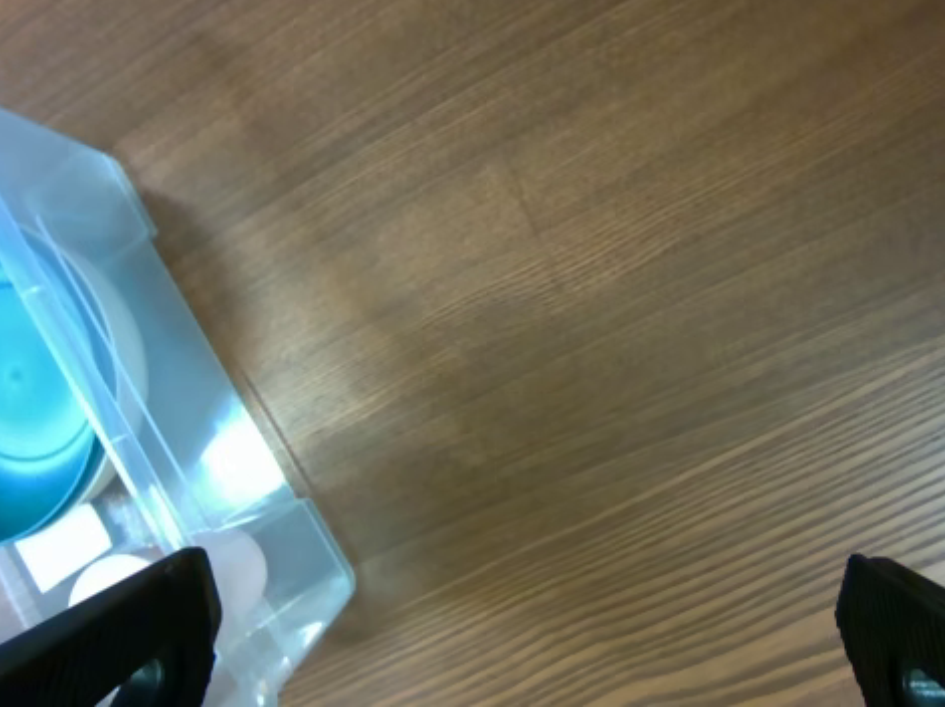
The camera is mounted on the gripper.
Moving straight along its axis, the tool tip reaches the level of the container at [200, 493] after 0.21 m.
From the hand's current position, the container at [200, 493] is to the left.
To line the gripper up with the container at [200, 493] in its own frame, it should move 0.18 m to the left and 0.14 m down.
